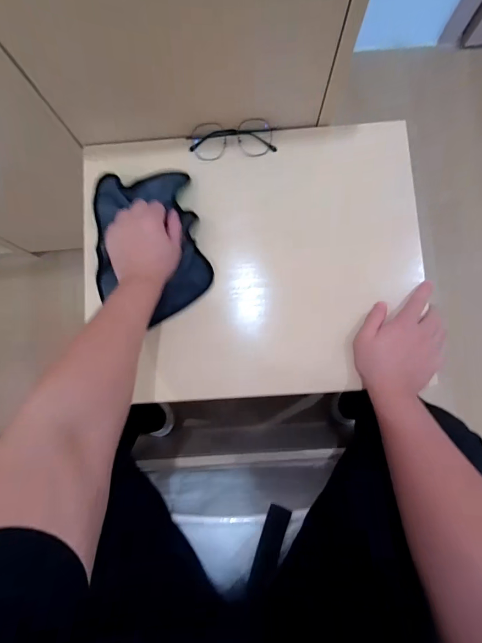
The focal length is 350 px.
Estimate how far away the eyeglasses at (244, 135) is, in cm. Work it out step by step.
Edge pixels: (189, 136), (277, 130)
True size ≈ 13.2 cm
Size in pixels = √((277 - 189)² + (136 - 130)²) = 88 px
Distance from the camera = focal length × true size / size in pixels = 350 × 13.2 / 88 = 52.5 cm
